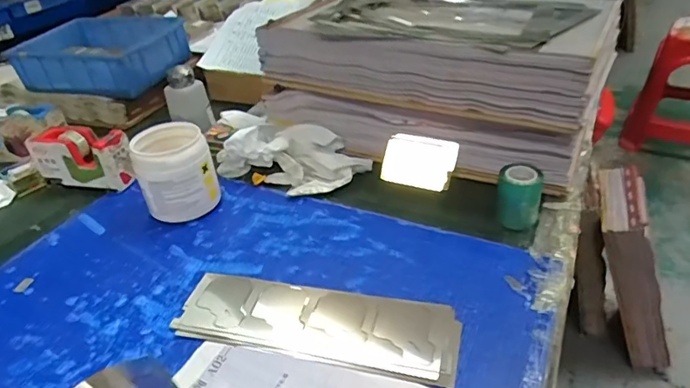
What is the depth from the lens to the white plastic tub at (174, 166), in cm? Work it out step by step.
Opposite edges: (160, 123), (189, 221)
Real span across the view ~ 13.5 cm
Span in pixels = sqrt((189 - 160)**2 + (221 - 123)**2) = 102 px
Focal length ~ 500 px
Distance = focal length * real span / span in pixels = 500 * 13.5 / 102 = 66.2 cm
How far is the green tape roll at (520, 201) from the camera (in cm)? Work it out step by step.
Opposite edges: (523, 163), (515, 230)
Real span across the view ~ 8.1 cm
Span in pixels = sqrt((523 - 515)**2 + (230 - 163)**2) = 67 px
Distance = focal length * real span / span in pixels = 500 * 8.1 / 67 = 60.4 cm
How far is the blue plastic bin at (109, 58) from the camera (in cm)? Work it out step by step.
Opposite edges: (7, 59), (190, 53)
Real span across the view ~ 35.3 cm
Span in pixels = sqrt((190 - 7)**2 + (59 - 53)**2) = 183 px
Distance = focal length * real span / span in pixels = 500 * 35.3 / 183 = 96.4 cm
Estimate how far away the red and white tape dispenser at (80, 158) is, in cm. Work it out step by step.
Opposite edges: (29, 151), (130, 161)
Real span across the view ~ 15.2 cm
Span in pixels = sqrt((130 - 29)**2 + (161 - 151)**2) = 101 px
Distance = focal length * real span / span in pixels = 500 * 15.2 / 101 = 75.2 cm
